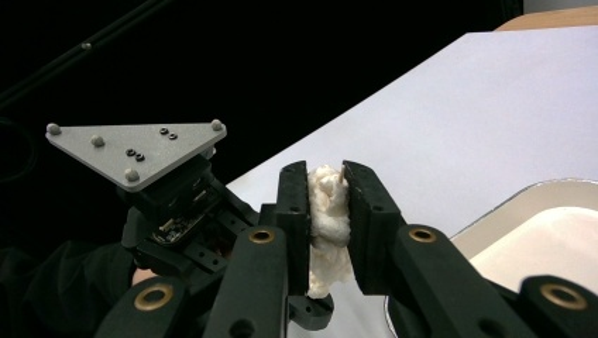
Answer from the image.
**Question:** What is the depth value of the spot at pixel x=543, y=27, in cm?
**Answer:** 41.6 centimetres

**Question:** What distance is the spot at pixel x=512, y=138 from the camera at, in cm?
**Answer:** 27.1 centimetres

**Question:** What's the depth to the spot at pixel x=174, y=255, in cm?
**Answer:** 18.5 centimetres

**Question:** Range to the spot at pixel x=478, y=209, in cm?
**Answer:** 23.0 centimetres

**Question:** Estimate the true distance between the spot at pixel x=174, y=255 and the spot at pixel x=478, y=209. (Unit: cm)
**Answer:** 21.7 centimetres

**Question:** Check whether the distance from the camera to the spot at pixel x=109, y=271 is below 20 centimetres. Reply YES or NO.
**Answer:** NO

